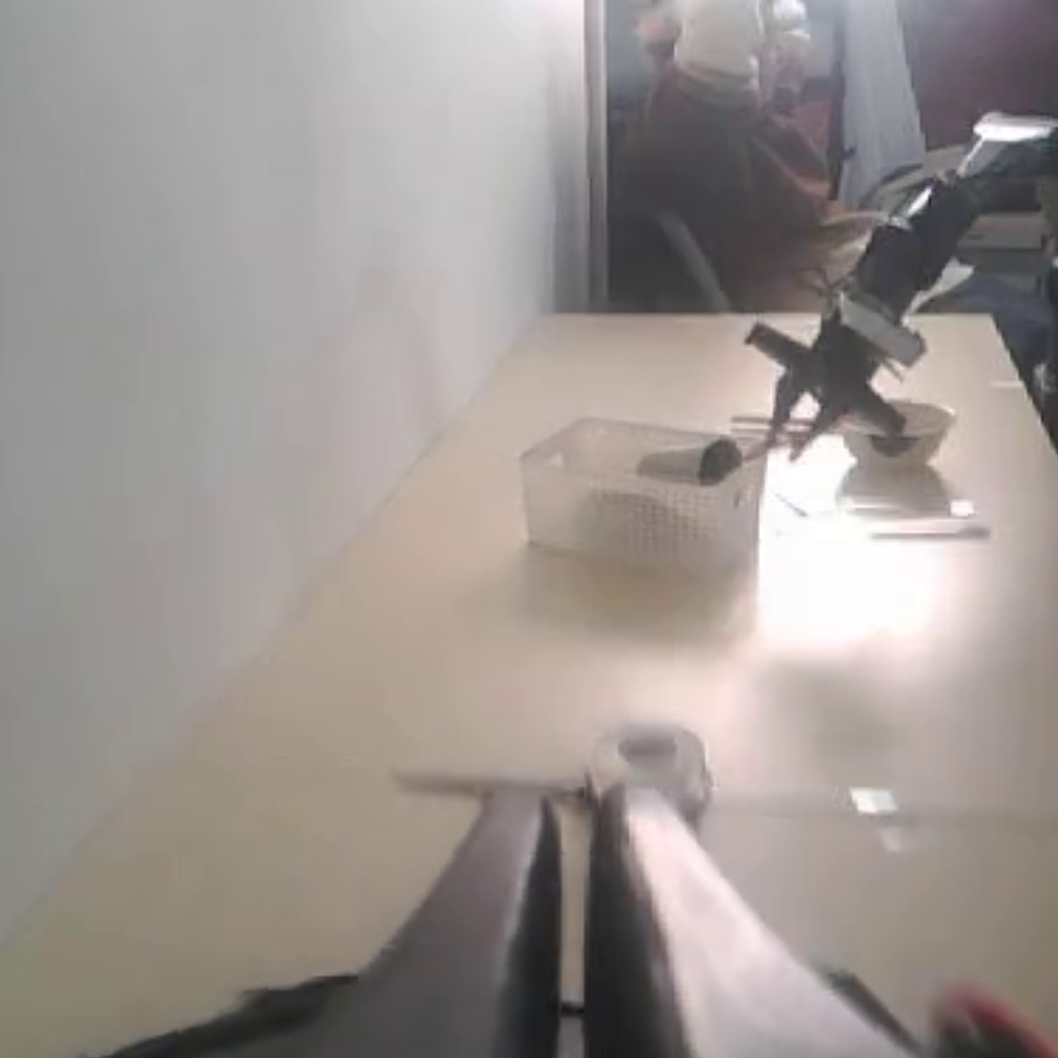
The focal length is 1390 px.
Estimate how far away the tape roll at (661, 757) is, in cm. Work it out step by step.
Physical size: about 7.2 cm
Edges: (597, 747), (713, 783)
Apparent size = sqrt((713 - 597)^2 + (783 - 747)^2) = 121 px
Depth = focal length * physical size / apparent size = 1390 * 7.2 / 121 = 82.7 cm
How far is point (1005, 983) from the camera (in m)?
0.655
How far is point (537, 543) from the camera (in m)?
1.167
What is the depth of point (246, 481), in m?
0.957
